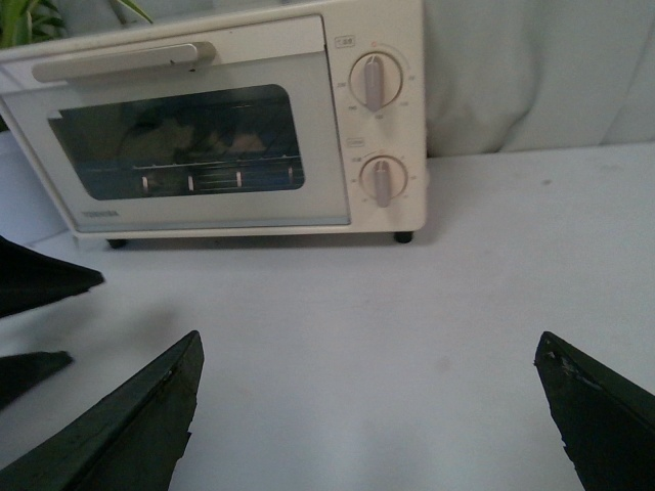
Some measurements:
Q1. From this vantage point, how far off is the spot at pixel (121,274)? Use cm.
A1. I'd estimate 40.8 centimetres.

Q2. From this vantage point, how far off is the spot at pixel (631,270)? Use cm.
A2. I'd estimate 30.9 centimetres.

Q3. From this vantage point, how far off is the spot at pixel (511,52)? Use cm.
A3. I'd estimate 43.3 centimetres.

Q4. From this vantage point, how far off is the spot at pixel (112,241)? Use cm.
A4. I'd estimate 44.3 centimetres.

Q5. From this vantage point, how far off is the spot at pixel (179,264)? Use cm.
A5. I'd estimate 40.7 centimetres.

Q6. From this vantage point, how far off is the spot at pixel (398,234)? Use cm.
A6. I'd estimate 37.4 centimetres.

